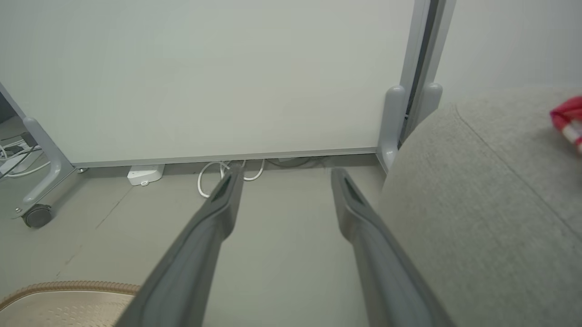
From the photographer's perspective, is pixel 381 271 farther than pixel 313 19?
No

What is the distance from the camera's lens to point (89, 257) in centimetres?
49.2

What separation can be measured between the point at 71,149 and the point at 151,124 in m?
0.30

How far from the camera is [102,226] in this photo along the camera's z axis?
55.8cm

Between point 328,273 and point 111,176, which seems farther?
point 111,176

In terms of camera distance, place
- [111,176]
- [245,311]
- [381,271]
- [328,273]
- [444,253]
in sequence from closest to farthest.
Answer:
[381,271] → [444,253] → [245,311] → [328,273] → [111,176]

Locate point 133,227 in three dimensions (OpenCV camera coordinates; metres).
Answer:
(-0.395, 0.164, 0.552)

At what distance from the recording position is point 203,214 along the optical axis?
0.08 metres

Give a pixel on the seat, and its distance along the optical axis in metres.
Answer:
(477,191), 0.149 metres

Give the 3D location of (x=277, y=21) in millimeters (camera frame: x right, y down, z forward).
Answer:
(-22, -269, 417)

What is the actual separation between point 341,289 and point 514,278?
0.34 metres

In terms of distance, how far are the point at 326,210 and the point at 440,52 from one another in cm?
42.0

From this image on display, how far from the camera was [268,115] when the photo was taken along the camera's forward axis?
1.778 ft

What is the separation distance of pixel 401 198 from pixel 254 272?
33.0 centimetres

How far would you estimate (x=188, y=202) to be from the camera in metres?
0.60

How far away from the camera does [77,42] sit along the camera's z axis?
1.459 feet

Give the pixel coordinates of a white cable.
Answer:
(214, 175)

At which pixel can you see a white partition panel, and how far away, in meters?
(204, 76), 0.488 meters

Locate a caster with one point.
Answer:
[36,216]

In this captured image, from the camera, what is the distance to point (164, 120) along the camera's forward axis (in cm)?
56.0

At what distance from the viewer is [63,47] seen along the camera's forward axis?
1.484 feet
